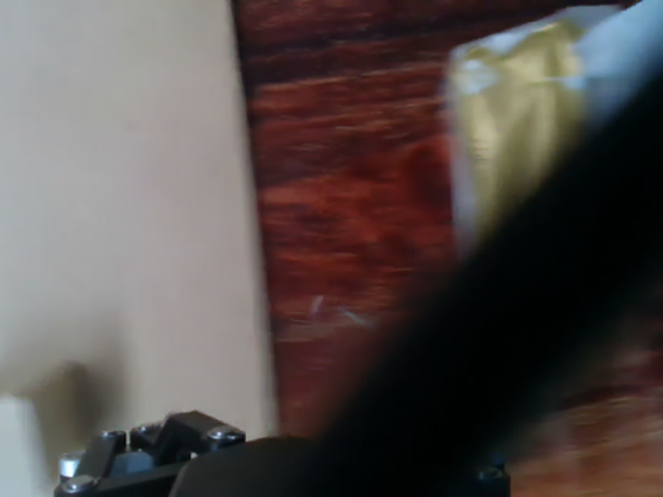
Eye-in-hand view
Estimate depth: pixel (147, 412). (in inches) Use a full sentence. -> In this image, the depth of pixel (147, 412) is roughly 14.8 inches.
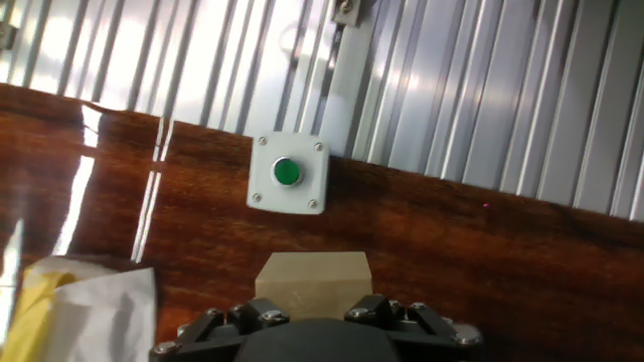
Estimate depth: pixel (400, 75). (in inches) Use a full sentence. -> In this image, the depth of pixel (400, 75) is roughly 19.3 inches.
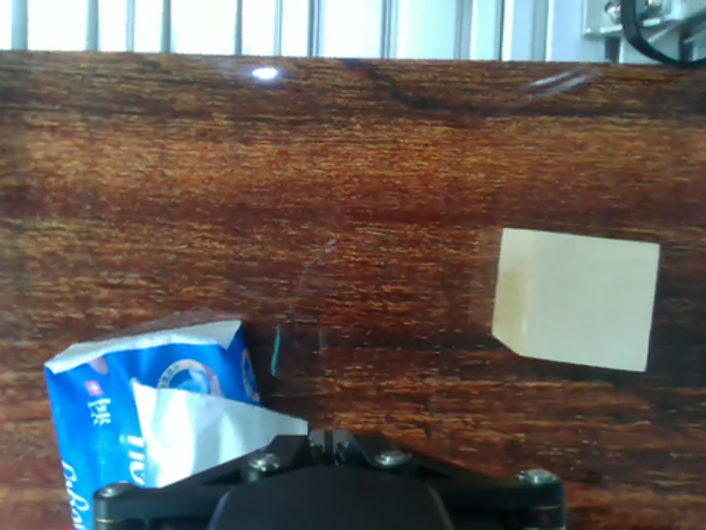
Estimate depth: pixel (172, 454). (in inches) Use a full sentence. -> In this image, the depth of pixel (172, 454) is roughly 12.5 inches.
